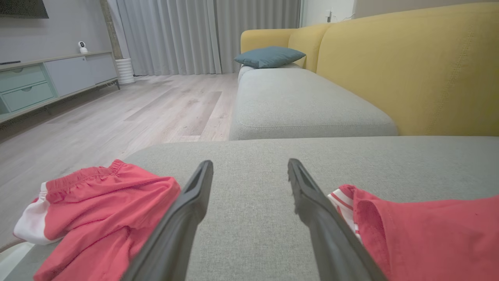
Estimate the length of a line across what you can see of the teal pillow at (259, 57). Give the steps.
Actual size ≈ 64.4 cm
Edges: (234, 59), (305, 55)
Apparent size = √((305 − 234)² + (59 − 55)²) = 71 px
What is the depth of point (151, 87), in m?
2.677
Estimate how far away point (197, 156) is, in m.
0.386
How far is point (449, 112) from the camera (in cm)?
52.3
